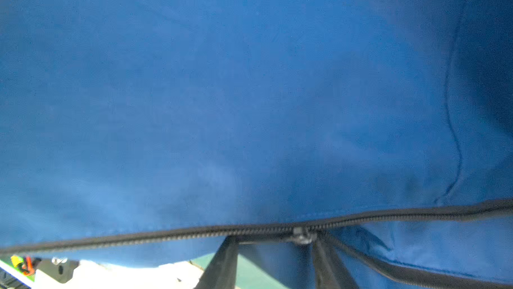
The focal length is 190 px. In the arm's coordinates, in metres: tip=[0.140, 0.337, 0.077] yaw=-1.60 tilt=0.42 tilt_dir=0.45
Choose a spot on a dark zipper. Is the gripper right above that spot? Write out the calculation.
Dark zipper: pixel (265, 233)
Where the gripper would land: (270, 239)
Error right in the picture ≈ -0.002 m
Error up in the picture ≈ 0.004 m
Picture right, in the arm's axes = (cos(yaw), sin(yaw)) = (cos(-1.60), sin(-1.60)) = (-0.029, -1.000)
Picture up, in the arm's axes = (-sin(yaw), cos(yaw)) = (1.000, -0.029)
Move = error right · picture right + error up · picture up = -0.002 · (-0.029, -1.000) + 0.004 · (1.000, -0.029) = (0.004, 0.002) m
Goal = tip + move = (0.140, 0.337) + (0.004, 0.002) = (0.144, 0.339) m
Length of the move = √(0.004² + 0.002²) = 0.004 m
Lined up (within 0.02 m)? 0.004 < 0.02, so yes
